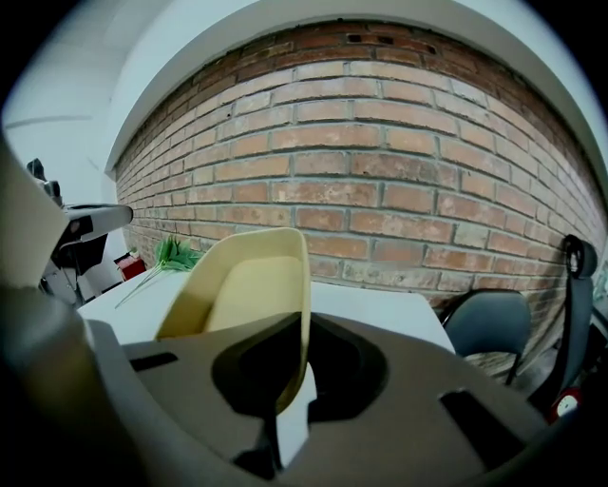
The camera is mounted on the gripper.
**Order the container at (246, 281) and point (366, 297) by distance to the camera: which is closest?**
The container at (246, 281).

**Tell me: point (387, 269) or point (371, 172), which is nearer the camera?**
Point (371, 172).

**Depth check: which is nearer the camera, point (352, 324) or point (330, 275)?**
Point (352, 324).

